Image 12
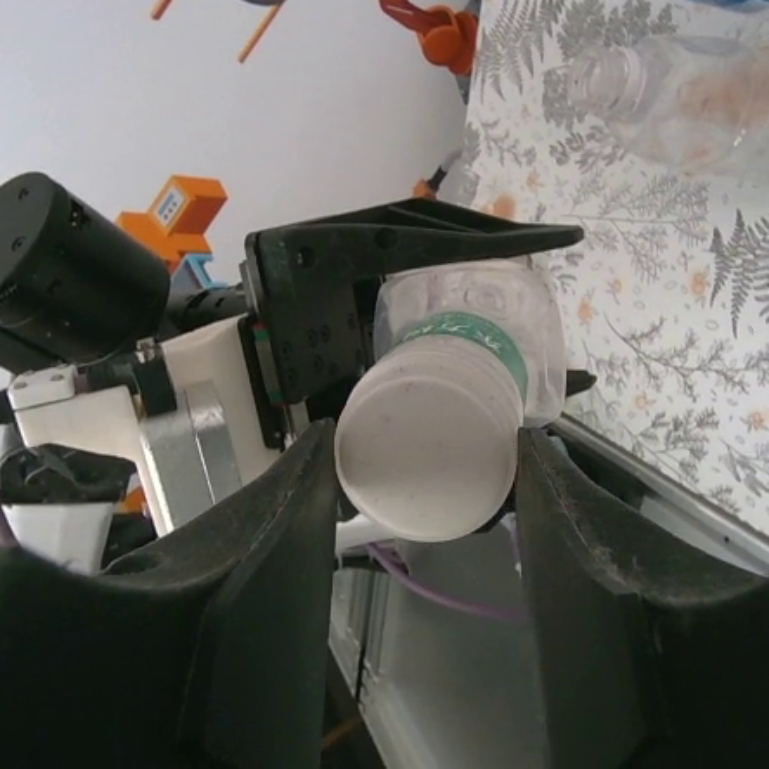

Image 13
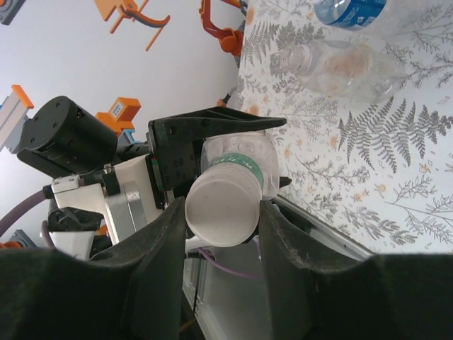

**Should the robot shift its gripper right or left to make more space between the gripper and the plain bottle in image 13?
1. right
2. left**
2.

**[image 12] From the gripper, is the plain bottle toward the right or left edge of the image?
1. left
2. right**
2.

